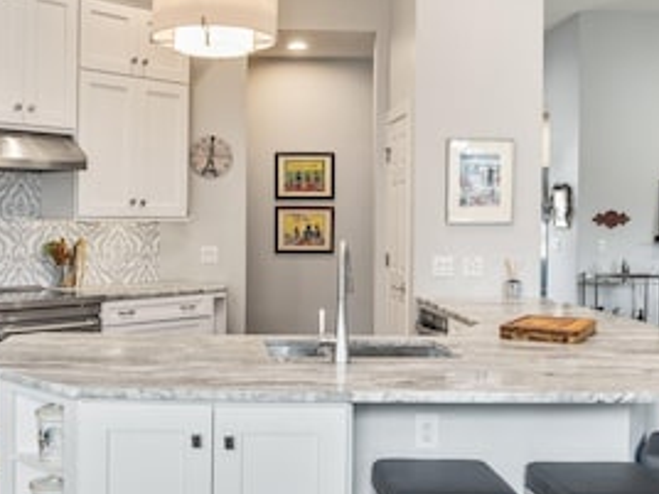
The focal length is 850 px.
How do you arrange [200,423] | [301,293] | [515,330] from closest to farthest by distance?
[200,423], [515,330], [301,293]

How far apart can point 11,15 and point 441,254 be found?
292 centimetres

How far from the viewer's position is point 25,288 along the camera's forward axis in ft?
16.8

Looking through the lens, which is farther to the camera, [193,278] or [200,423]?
[193,278]

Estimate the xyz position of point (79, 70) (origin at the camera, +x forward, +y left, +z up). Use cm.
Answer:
(512, 158, 112)

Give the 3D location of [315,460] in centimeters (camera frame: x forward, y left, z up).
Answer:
(259, 5, -63)

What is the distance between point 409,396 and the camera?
8.36 feet

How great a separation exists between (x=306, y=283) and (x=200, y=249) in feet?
5.46

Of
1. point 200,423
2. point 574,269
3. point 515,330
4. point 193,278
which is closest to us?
point 200,423

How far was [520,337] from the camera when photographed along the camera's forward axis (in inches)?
144

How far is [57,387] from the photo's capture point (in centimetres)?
248

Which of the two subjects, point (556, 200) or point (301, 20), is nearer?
point (301, 20)

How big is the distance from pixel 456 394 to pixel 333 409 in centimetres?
36

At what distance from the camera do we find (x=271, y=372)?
2.72 metres

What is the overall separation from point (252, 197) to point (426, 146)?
9.08ft

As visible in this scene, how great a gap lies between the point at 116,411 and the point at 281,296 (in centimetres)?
508

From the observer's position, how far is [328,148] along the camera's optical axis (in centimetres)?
760

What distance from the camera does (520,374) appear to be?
2.82 m

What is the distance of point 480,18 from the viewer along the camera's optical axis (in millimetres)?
5087

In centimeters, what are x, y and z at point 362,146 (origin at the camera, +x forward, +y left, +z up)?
(763, -27, 91)

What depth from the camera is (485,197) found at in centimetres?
515

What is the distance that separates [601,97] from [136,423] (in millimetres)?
8064

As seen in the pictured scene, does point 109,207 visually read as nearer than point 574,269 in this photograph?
Yes
